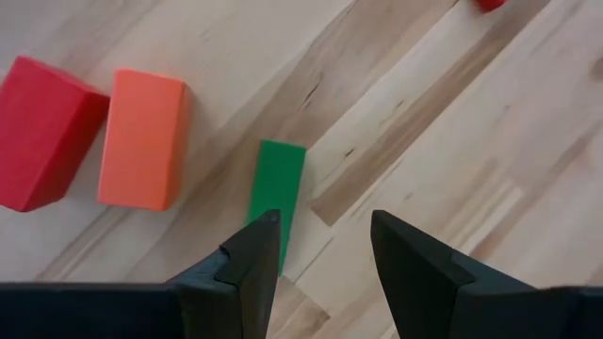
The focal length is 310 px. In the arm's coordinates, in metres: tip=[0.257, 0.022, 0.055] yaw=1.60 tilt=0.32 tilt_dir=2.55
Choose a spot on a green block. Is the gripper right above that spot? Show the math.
Green block: at (281, 156)
Going straight down, the gripper lands at: (300, 195)
Gap right in the picture ≈ -0.011 m
Gap up in the picture ≈ 0.022 m
Picture right, in the arm's axes = (cos(yaw), sin(yaw)) = (cos(1.60), sin(1.60)) = (-0.029, 1.000)
Picture up, in the arm's axes = (-sin(yaw), cos(yaw)) = (-1.000, -0.029)
Move = gap right × picture right + gap up × picture up = -0.011 × (-0.029, 1.000) + 0.022 × (-1.000, -0.029) = (-0.022, -0.012) m
Goal = tip + move = (0.257, 0.022) + (-0.022, -0.012) = (0.235, 0.010) m
Distance to move = √((-0.022)² + (-0.012)²) = 0.025 m
Lined up (within 0.02 m)? 0.025 ≥ 0.02, so no
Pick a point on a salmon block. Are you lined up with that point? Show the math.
Salmon block: at (149, 109)
Going straight down, the gripper lands at: (300, 195)
Gap right in the picture ≈ -0.071 m
Gap up in the picture ≈ 0.044 m
Picture right, in the arm's axes = (cos(yaw), sin(yaw)) = (cos(1.60), sin(1.60)) = (-0.029, 1.000)
Picture up, in the arm's axes = (-sin(yaw), cos(yaw)) = (-1.000, -0.029)
Move = gap right × picture right + gap up × picture up = -0.071 × (-0.029, 1.000) + 0.044 × (-1.000, -0.029) = (-0.042, -0.072) m
Goal = tip + move = (0.257, 0.022) + (-0.042, -0.072) = (0.215, -0.050) m
Distance to move = √((-0.042)² + (-0.072)²) = 0.083 m
Lined up (within 0.02 m)? 0.083 ≥ 0.02, so no
